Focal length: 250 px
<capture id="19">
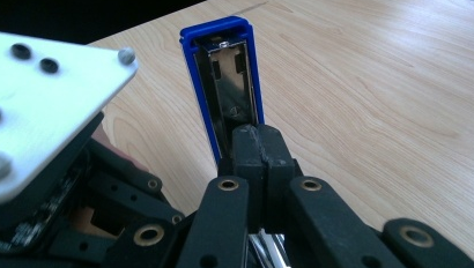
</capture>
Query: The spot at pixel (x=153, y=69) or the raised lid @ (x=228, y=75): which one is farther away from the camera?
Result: The spot at pixel (x=153, y=69)
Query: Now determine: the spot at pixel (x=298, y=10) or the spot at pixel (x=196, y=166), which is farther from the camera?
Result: The spot at pixel (x=298, y=10)
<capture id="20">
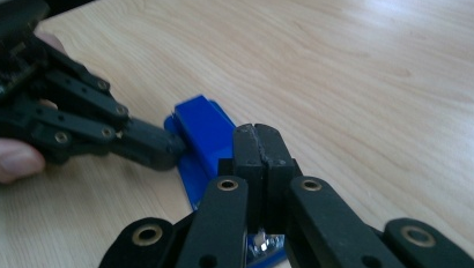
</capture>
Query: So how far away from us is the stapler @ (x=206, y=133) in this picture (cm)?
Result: 16.3 cm
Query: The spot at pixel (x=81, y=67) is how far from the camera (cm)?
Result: 15.2 cm
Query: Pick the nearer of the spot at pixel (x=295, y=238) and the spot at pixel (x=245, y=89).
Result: The spot at pixel (x=295, y=238)
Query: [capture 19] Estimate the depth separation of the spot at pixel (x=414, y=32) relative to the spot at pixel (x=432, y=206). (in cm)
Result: 13.4 cm
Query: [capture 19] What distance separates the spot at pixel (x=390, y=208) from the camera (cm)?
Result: 17.2 cm
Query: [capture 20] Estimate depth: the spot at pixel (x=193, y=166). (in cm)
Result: 17.4 cm
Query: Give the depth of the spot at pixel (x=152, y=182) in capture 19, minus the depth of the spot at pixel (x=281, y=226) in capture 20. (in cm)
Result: 4.9 cm
